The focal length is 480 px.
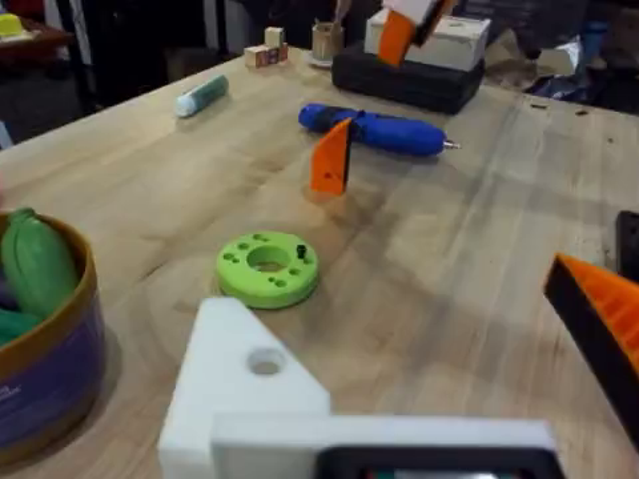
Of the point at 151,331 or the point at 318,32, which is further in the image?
the point at 318,32

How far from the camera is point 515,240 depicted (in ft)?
1.649

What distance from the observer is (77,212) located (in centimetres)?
50.4

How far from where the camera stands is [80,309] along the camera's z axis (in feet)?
0.881

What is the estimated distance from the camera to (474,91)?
0.848 m

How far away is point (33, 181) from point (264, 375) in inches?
20.55

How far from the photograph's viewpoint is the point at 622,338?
0.597 ft

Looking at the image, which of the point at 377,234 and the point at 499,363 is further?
the point at 377,234

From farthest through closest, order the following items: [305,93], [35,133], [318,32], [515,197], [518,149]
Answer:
[35,133], [318,32], [305,93], [518,149], [515,197]

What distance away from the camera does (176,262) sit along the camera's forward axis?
0.446 meters

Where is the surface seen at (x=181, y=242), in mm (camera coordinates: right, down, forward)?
(-133, 3, 471)

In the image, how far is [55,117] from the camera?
2863mm

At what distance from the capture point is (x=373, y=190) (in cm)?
57.0

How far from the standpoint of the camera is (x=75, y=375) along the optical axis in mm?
277

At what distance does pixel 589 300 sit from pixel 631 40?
5.826 ft

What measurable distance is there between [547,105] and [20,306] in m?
0.850

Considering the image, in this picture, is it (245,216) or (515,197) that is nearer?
(245,216)

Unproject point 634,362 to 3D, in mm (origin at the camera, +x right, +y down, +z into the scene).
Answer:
(113, 44, 172)

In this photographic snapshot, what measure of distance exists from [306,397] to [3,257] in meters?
0.255

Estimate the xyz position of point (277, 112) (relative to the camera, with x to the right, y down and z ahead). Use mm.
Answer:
(-65, -198, 759)

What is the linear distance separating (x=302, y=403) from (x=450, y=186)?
1.663ft

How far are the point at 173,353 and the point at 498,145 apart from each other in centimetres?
54.4

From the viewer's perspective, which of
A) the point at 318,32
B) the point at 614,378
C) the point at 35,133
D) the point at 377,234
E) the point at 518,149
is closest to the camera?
the point at 614,378
